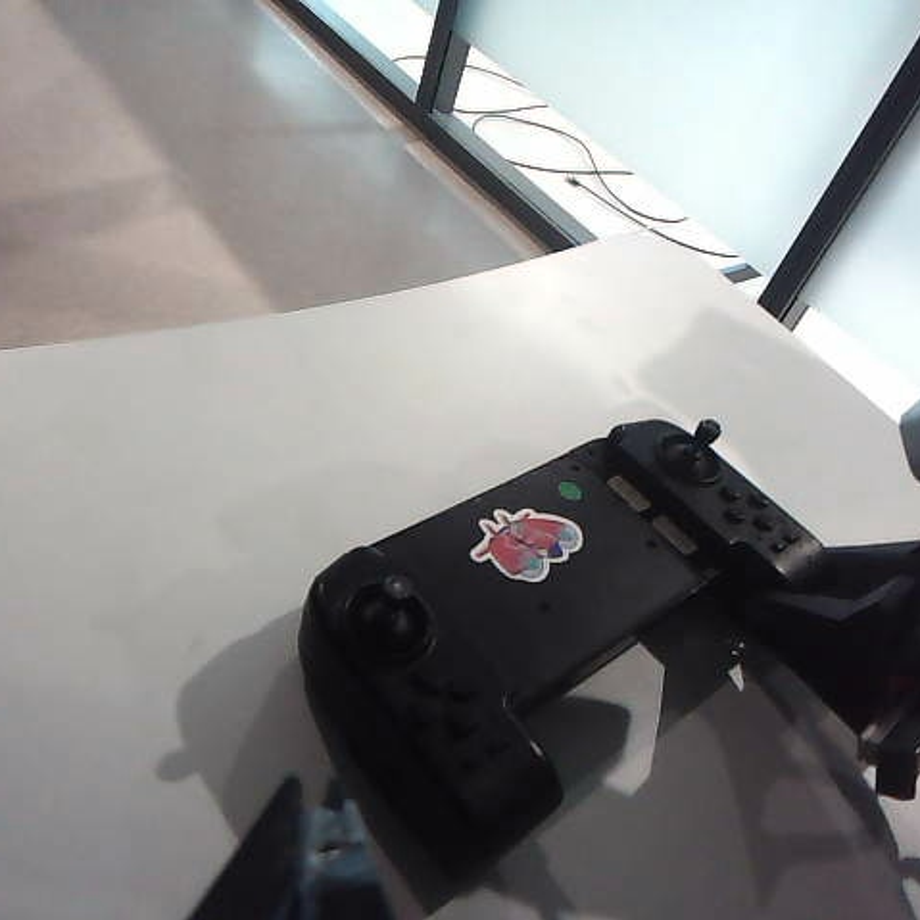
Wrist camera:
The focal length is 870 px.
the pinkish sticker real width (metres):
0.03
